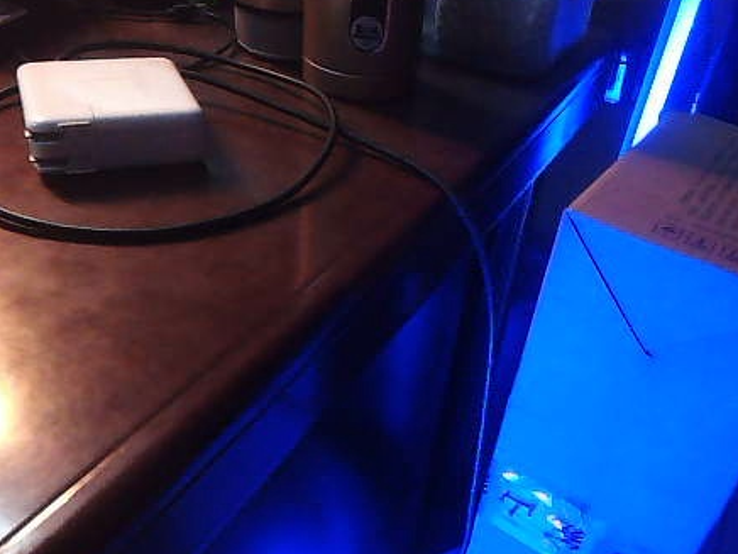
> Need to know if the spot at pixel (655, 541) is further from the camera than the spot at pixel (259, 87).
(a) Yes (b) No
(b) No
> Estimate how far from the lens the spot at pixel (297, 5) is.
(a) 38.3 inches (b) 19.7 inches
(b) 19.7 inches
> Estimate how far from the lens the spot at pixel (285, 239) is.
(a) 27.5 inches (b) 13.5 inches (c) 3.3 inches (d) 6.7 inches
(b) 13.5 inches
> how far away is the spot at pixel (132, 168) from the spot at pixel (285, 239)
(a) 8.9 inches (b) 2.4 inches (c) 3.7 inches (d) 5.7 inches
(c) 3.7 inches
